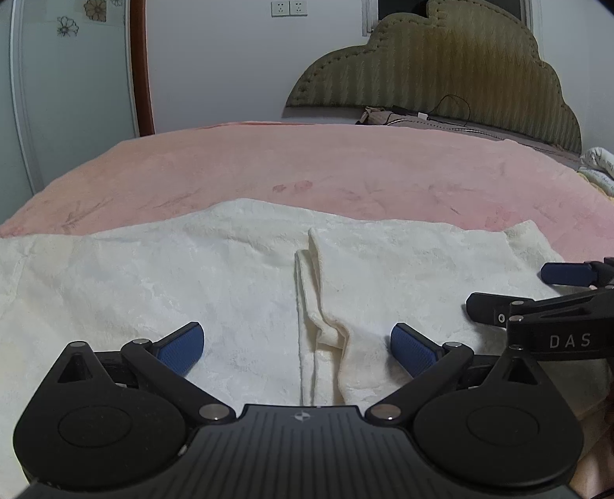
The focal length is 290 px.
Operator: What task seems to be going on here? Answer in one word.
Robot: Folding
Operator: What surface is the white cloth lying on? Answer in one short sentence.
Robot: It is lying on a bed with a pink cover.
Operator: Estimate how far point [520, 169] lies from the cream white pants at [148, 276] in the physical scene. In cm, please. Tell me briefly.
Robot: Around 67.4 centimetres.
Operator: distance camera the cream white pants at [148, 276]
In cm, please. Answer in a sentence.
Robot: It's roughly 16.7 centimetres from the lens.
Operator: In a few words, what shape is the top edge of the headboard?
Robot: Curved and scalloped
